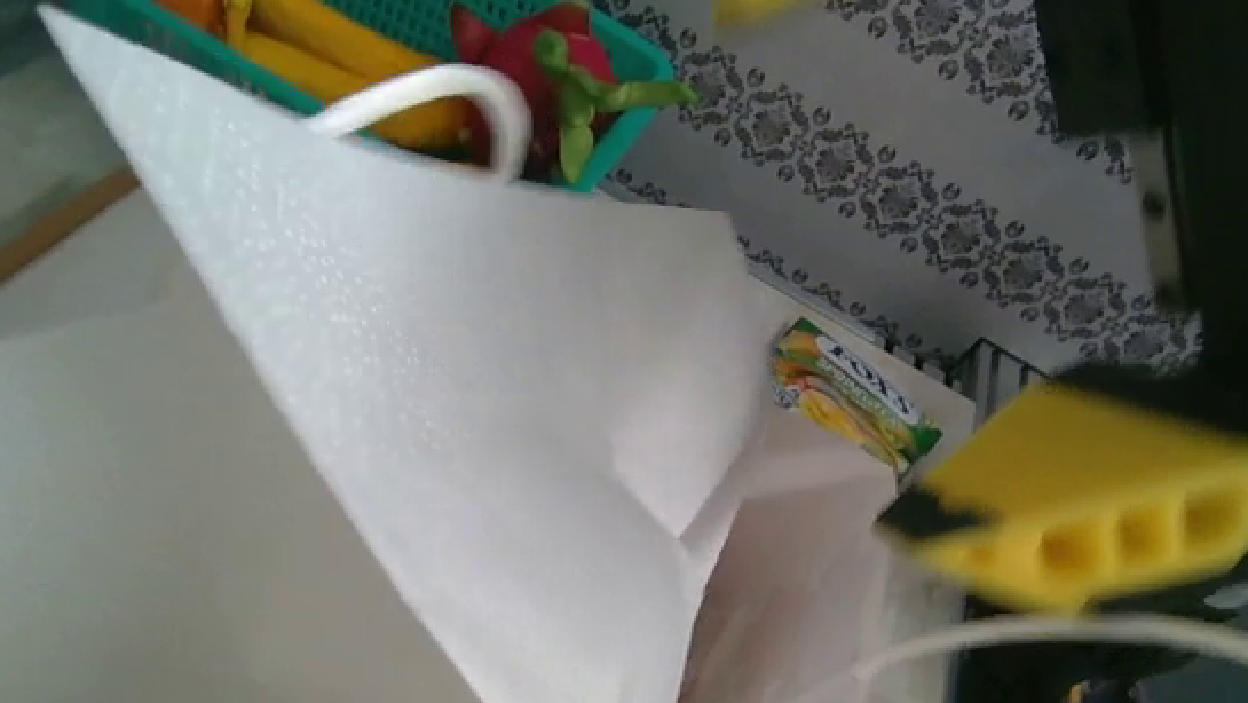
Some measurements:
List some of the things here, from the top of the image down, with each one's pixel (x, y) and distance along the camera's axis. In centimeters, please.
- red dragon fruit: [566, 79]; 54.6 cm
- green yellow snack packet: [814, 374]; 63.9 cm

